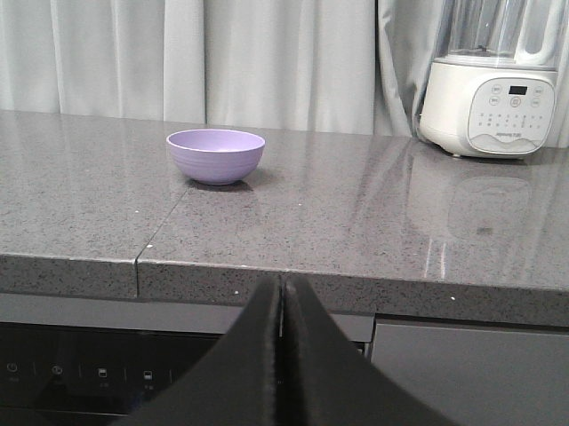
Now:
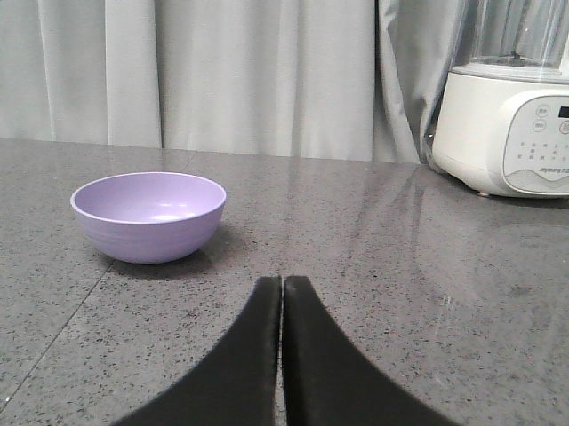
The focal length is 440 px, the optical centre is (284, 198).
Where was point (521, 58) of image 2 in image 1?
[486, 50]
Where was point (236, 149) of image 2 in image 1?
[264, 125]
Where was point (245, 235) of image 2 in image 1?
[276, 173]
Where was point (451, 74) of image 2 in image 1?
[433, 64]
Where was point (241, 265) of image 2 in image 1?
[275, 187]
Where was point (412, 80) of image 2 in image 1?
[406, 69]
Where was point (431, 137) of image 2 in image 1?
[420, 115]
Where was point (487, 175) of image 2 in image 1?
[457, 139]
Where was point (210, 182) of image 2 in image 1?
[252, 135]
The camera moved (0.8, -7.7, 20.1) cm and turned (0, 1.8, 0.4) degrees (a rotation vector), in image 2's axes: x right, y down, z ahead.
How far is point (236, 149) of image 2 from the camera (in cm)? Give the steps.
Match in image 1: (264, 125)
Lens distortion: small
Corrected for the turn = (264, 125) rotated by (0, -1.8, -0.4) degrees = (250, 125)
Disparity in y = 125 - 149 = -24 px
Pixels from centre = 125 - 198 = -73 px
Depth = (focal length * move down - pixels from centre * move ahead) / disparity = (440 * (-7.7) - (-73) * 20.1) / (-24) = (-3388 - (-1467.3)) / (-24) = -1920.7 / (-24) = 80.0 cm
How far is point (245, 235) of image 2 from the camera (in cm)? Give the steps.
Match in image 1: (276, 173)
Lens distortion: small
Corrected for the turn = (276, 173) rotated by (0, -1.8, -0.4) degrees = (262, 173)
Disparity in y = 173 - 235 = -62 px
Pixels from centre = 173 - 198 = -25 px
Depth = (focal length * move down - pixels from centre * move ahead) / disparity = (440 * (-7.7) - (-25) * 20.1) / (-62) = (-3388 - (-502.5)) / (-62) = -2885.5 / (-62) = 46.5 cm
